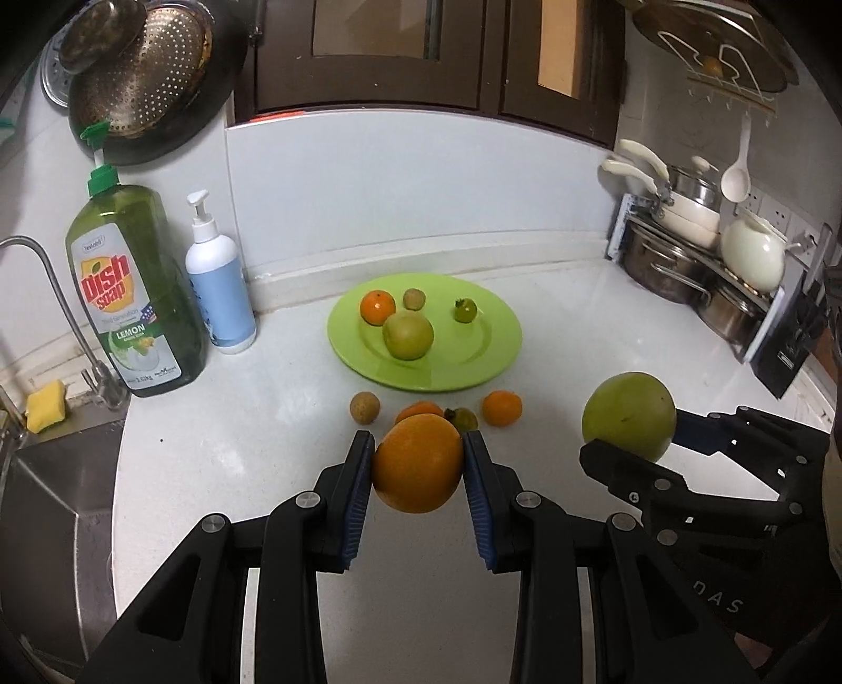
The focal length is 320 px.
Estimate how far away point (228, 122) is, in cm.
25.1
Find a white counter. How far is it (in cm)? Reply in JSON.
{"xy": [605, 327], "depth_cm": 42.5}
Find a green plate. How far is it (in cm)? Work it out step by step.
Position in the image: (494, 357)
Edge pixels: (327, 332), (522, 332)
Span in the image = 522 − 327 = 195 px
Real span ≈ 22.2 cm
Depth = focal length × real span ÷ span in the image = 320 × 22.2 ÷ 195 = 36.4 cm
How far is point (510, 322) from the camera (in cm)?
38.0
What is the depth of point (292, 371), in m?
0.327
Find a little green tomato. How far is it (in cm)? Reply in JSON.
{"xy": [465, 310], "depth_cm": 38.3}
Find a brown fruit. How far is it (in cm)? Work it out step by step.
Position in the image: (364, 408)
Edge pixels: (353, 396), (375, 419)
Span in the image = √((375 − 353)² + (419 − 396)²) = 32 px
Real span ≈ 2.8 cm
Depth = focal length × real span ÷ span in the image = 320 × 2.8 ÷ 32 = 28.0 cm
